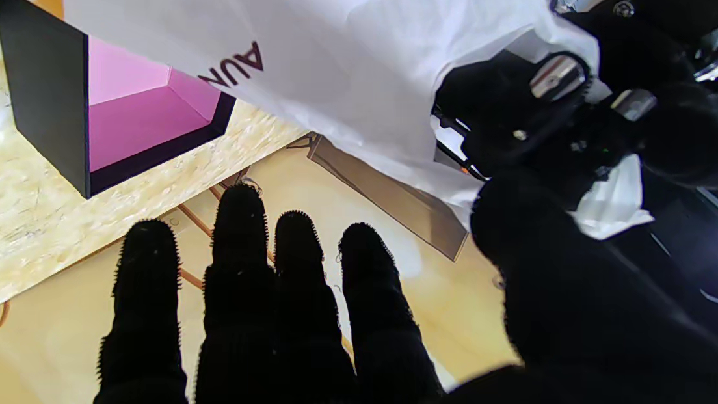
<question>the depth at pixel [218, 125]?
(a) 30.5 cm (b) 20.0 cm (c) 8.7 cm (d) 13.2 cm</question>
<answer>a</answer>
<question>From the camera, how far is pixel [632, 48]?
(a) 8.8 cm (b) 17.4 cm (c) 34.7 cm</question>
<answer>b</answer>
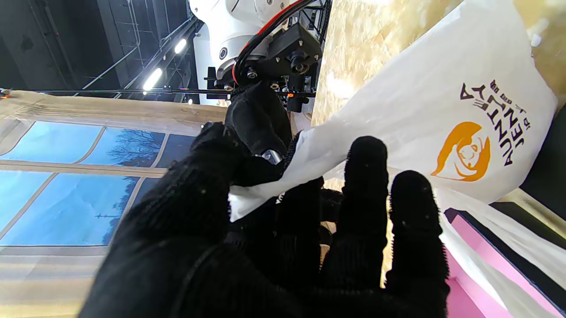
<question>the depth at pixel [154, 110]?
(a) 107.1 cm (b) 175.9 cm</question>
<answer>a</answer>
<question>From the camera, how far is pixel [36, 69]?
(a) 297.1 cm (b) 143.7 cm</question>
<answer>a</answer>
